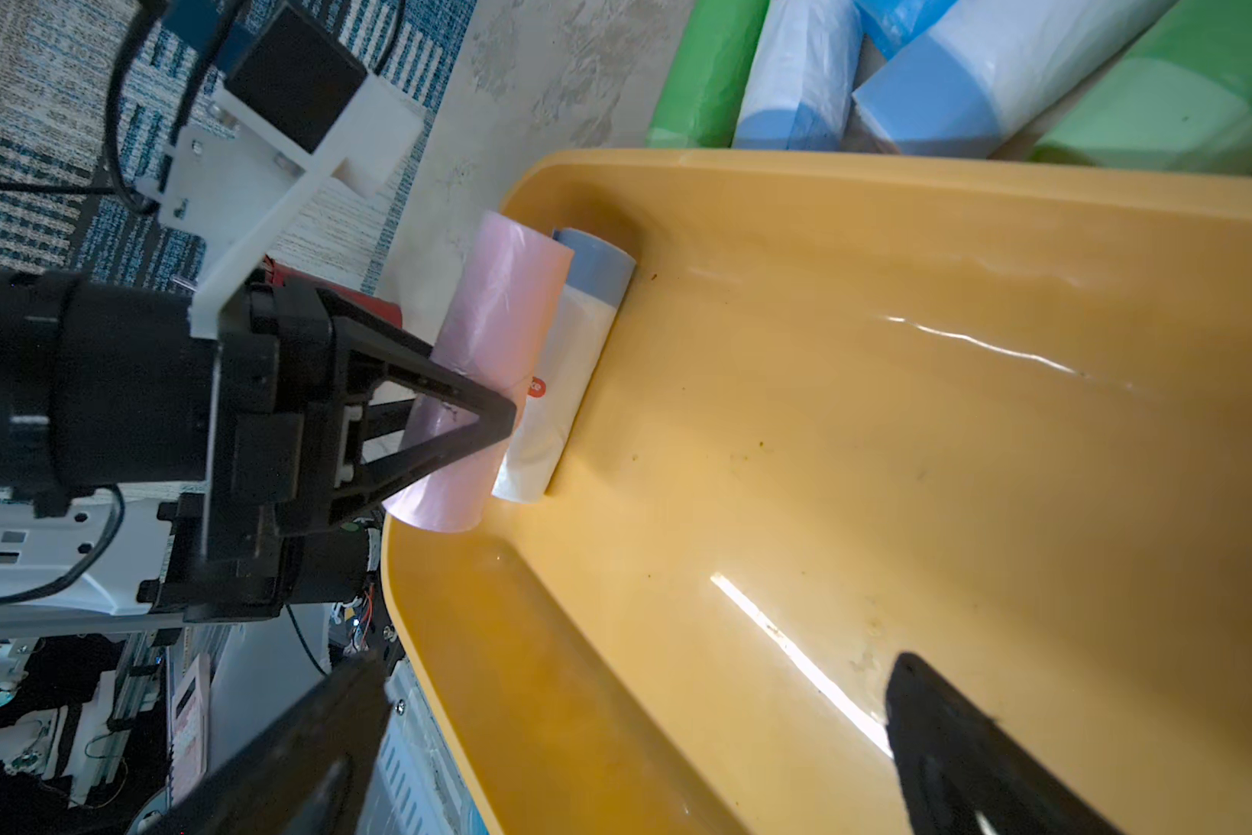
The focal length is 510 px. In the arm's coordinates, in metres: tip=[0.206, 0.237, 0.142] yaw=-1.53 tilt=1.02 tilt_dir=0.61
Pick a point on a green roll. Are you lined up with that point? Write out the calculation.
Green roll: at (1217, 83)
Spot straight below the gripper: (872, 637)
Offset right in the picture: about 0.114 m
Offset up in the picture: about 0.127 m
Picture right, in the arm's axes = (cos(yaw), sin(yaw)) = (cos(-1.53), sin(-1.53)) = (0.041, -0.999)
Picture up, in the arm's axes = (-sin(yaw), cos(yaw)) = (0.999, 0.041)
Move = offset right * picture right + offset up * picture up = 0.114 * (0.041, -0.999) + 0.127 * (0.999, 0.041) = (0.132, -0.109) m
New position = tip + move = (0.206, 0.237) + (0.132, -0.109) = (0.338, 0.128) m
Distance to move = sqrt(0.132^2 + (-0.109)^2) = 0.171 m
Lined up (within 0.02 m)? 0.171 >= 0.02, so no
